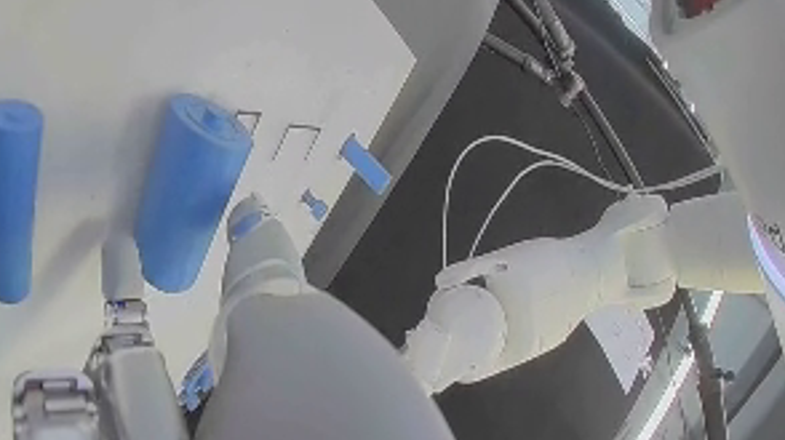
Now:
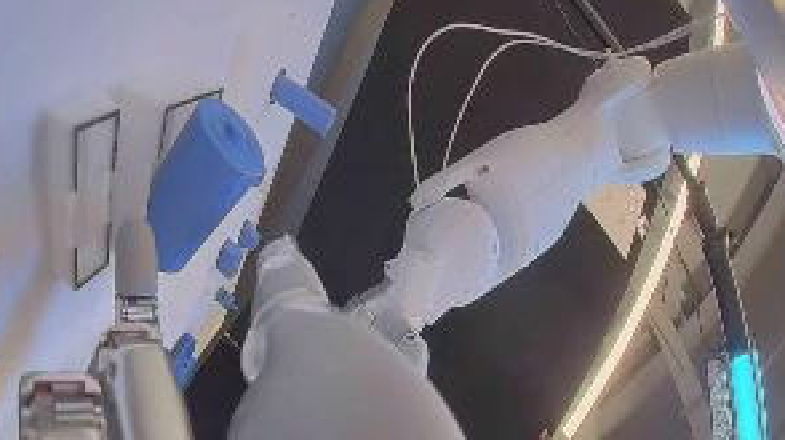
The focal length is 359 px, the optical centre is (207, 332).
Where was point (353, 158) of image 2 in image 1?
[387, 237]
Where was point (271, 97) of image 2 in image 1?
[340, 153]
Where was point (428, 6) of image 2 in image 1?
[476, 116]
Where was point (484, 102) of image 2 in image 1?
[513, 211]
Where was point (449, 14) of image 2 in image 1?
[494, 127]
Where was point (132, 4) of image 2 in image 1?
[282, 42]
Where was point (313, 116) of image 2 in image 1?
[371, 175]
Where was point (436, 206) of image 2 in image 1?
[456, 289]
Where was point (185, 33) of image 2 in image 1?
[303, 77]
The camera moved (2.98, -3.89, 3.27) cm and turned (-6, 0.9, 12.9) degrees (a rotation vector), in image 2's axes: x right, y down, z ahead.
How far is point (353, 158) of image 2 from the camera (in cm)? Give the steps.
Same point in image 1: (387, 237)
Lens distortion: too large to triangulate
Depth by eye ≈ 68.1 cm
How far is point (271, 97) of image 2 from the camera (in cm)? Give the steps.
Same point in image 1: (340, 153)
Lens distortion: too large to triangulate
Depth by eye ≈ 21.9 cm
